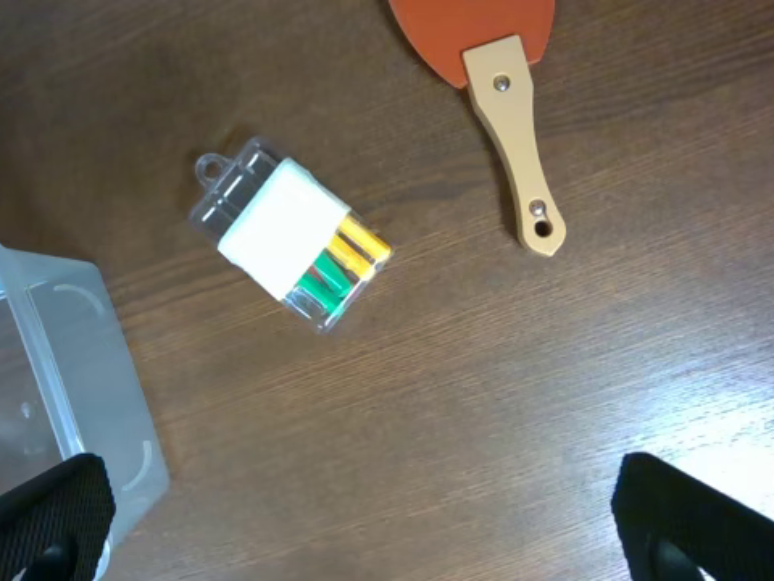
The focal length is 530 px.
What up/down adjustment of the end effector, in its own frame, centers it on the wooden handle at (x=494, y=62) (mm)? 65 millimeters up
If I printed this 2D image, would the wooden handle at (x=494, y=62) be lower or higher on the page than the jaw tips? higher
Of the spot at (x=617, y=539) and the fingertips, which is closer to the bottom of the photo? the spot at (x=617, y=539)
